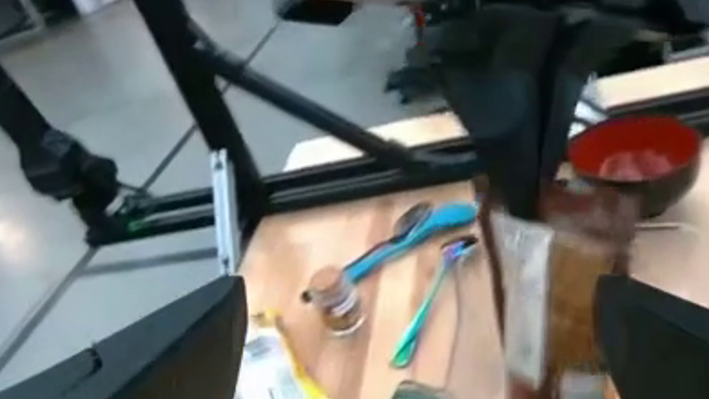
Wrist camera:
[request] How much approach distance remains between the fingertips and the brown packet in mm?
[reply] 88
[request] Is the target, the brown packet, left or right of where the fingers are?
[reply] right
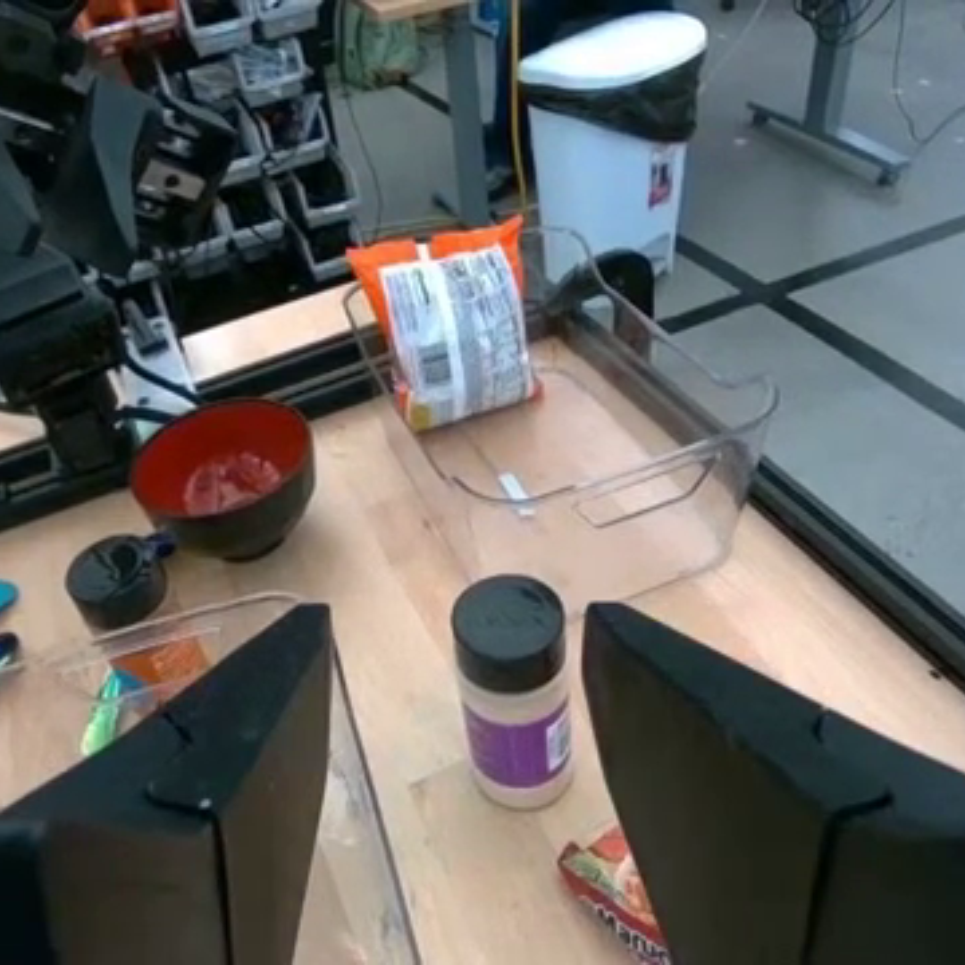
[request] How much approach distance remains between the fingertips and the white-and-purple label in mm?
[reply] 205
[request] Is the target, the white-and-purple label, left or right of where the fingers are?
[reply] right
